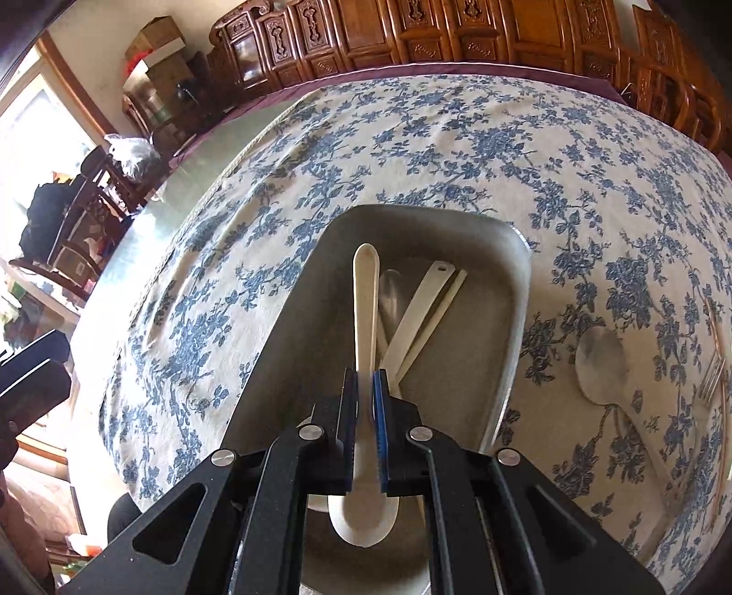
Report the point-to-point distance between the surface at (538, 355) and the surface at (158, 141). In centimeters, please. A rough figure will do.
182
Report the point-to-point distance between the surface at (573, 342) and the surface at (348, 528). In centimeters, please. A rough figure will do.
17
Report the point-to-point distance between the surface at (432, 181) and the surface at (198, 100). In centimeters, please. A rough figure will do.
170
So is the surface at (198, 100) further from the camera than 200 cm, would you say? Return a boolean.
false
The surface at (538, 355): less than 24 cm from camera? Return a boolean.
true
